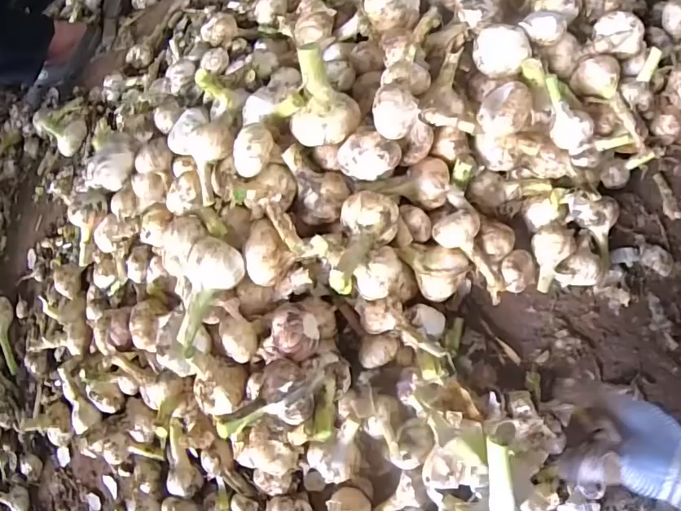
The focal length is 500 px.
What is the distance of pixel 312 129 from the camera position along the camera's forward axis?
479 millimetres

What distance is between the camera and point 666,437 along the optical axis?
0.910ft

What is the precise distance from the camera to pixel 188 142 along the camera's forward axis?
51.6 centimetres

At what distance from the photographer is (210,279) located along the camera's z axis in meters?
0.489

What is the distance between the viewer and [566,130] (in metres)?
0.466
